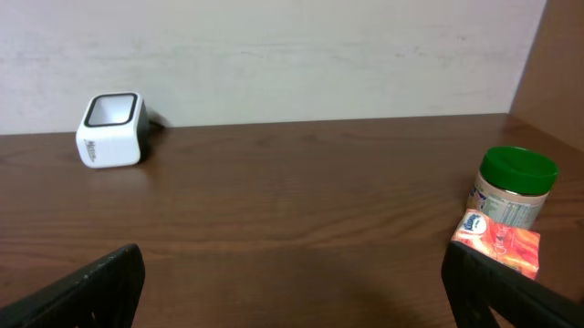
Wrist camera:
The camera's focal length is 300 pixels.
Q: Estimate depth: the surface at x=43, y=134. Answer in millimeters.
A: 590 mm
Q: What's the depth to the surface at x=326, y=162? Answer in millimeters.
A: 477 mm
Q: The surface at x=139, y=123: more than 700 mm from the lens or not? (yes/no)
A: no
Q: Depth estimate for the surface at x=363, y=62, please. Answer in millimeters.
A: 578 mm
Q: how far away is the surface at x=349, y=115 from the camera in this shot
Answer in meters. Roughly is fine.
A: 0.63 m
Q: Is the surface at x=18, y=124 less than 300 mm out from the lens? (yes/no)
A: no
